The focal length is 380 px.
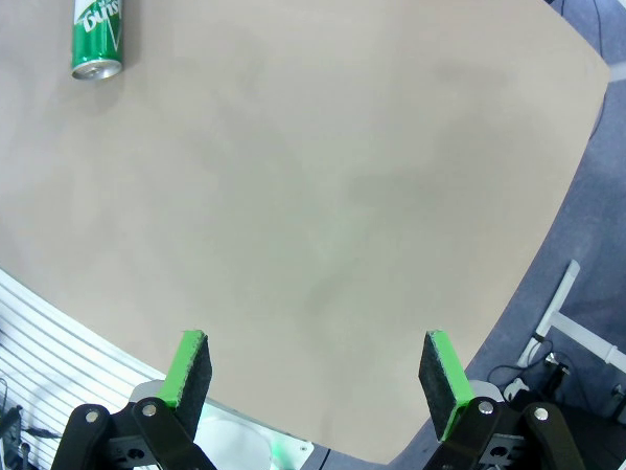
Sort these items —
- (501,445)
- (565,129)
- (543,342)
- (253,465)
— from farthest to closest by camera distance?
(543,342) > (253,465) > (565,129) > (501,445)

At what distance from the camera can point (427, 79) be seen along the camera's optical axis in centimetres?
34.2

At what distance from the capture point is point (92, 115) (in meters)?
0.327

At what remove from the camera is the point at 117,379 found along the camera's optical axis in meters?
0.498

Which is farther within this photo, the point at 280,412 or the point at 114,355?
the point at 114,355

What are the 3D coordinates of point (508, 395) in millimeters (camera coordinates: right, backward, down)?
(759, -1242, 616)

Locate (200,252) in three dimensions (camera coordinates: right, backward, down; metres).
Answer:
(-0.109, -0.353, 0.017)

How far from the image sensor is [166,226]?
34.8cm

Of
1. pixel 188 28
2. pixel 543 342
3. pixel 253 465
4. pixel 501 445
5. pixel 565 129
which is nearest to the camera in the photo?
pixel 501 445

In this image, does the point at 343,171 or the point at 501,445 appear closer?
the point at 501,445

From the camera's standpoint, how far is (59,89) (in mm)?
320

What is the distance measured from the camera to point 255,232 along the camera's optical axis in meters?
0.354

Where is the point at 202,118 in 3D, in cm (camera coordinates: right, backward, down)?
(-10.4, -33.6, -11.0)

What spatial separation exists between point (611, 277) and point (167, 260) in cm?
164.0

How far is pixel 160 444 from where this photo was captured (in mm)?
75

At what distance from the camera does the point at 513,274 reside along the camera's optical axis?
1.236 feet

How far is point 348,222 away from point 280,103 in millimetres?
129

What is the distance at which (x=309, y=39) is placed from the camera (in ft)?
1.084

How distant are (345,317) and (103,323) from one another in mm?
260

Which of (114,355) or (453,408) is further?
(114,355)

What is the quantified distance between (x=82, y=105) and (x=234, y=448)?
48.0 cm

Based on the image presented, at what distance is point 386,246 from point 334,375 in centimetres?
14.5

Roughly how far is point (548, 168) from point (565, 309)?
3.857 ft
